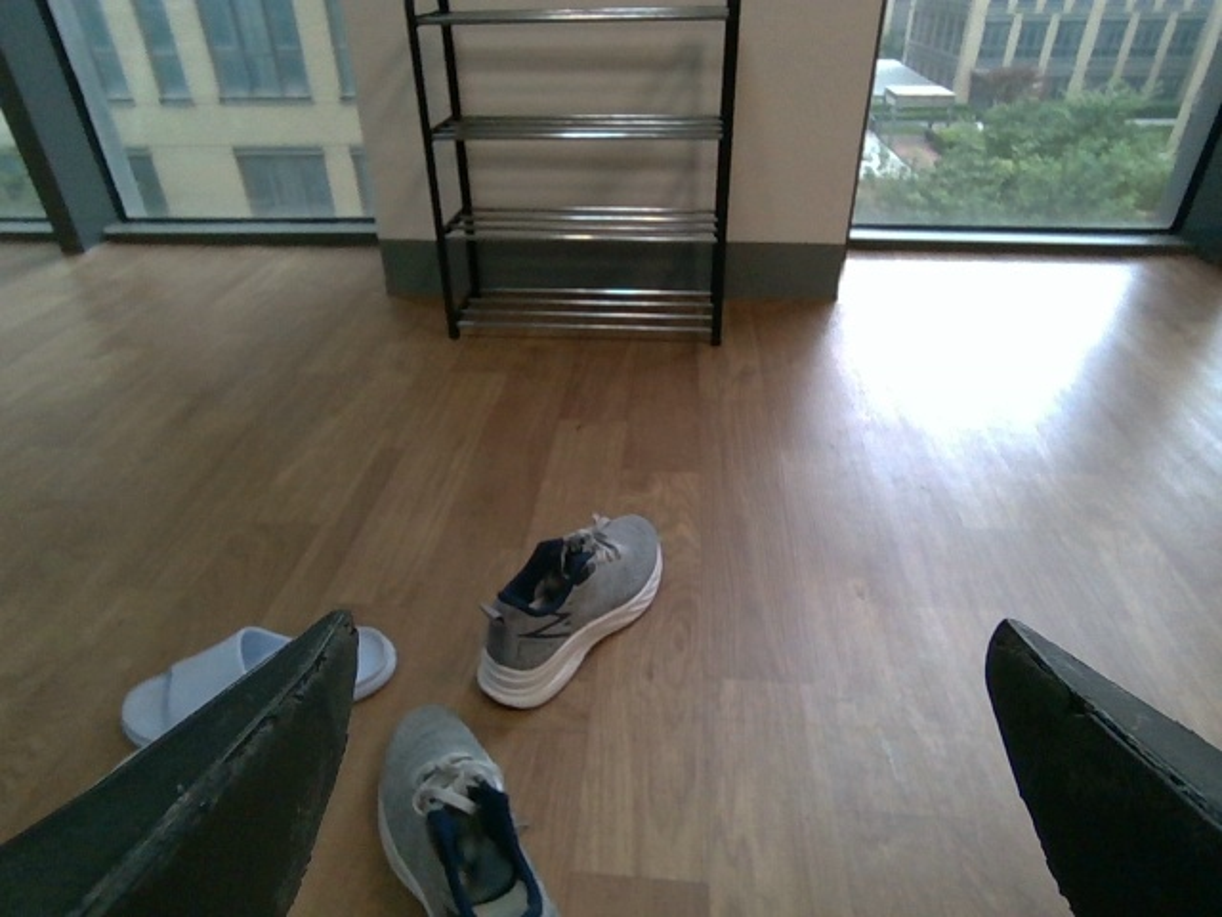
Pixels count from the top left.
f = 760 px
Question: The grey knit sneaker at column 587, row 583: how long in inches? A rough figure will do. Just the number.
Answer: 9

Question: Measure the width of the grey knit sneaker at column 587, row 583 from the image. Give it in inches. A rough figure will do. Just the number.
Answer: 4

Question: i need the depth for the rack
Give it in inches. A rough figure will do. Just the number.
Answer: 60

